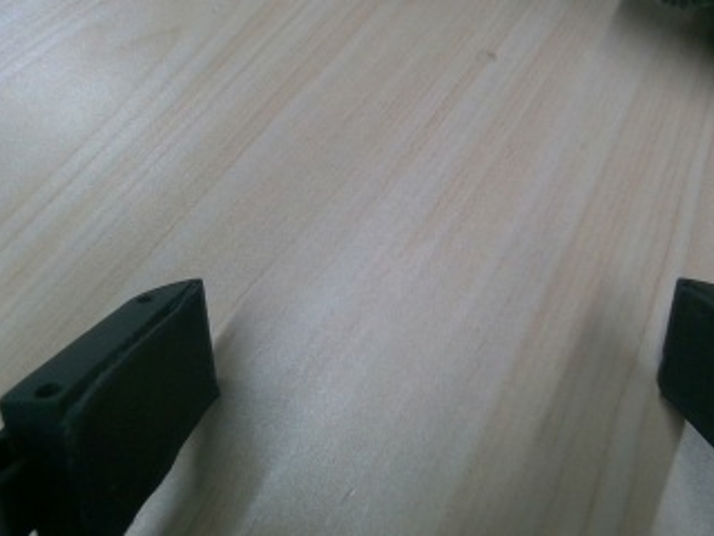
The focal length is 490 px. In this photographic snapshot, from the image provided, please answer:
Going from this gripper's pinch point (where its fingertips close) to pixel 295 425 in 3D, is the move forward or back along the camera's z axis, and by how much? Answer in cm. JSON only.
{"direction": "back", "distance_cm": 1.7}

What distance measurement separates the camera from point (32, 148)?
131 millimetres

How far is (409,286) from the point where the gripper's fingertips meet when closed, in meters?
0.008

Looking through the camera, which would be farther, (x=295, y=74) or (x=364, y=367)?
(x=295, y=74)

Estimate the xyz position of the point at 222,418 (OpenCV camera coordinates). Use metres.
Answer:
(-0.026, 0.030, 0.097)

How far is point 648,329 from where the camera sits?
0.100 meters

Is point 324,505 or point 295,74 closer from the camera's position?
point 324,505

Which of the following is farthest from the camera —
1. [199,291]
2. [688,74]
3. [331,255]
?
[688,74]

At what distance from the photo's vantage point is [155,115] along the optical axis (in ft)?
0.442

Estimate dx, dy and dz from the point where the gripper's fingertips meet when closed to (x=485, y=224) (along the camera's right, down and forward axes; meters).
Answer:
(0.014, -0.018, 0.002)

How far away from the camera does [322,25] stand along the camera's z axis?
149mm

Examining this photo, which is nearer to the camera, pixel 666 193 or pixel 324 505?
pixel 324 505

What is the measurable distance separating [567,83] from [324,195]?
0.256 ft

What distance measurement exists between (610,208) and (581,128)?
2.6cm

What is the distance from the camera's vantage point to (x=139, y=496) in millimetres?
70

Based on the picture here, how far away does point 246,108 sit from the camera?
0.135m

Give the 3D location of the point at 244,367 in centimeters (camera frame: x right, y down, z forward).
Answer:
(-2.3, 2.0, 10.1)

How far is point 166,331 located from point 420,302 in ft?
0.173

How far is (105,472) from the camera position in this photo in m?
0.062

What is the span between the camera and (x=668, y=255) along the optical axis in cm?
10.8

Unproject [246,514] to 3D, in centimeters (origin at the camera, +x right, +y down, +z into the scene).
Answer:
(-2.0, 4.5, 8.9)

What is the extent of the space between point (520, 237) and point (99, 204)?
0.335ft

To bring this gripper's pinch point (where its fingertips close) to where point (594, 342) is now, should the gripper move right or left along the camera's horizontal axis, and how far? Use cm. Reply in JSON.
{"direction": "right", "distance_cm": 3.4}

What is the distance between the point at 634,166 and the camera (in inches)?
4.73

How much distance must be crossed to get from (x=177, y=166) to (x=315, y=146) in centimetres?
3.5

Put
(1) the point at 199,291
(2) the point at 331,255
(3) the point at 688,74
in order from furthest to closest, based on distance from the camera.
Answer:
(3) the point at 688,74 → (2) the point at 331,255 → (1) the point at 199,291
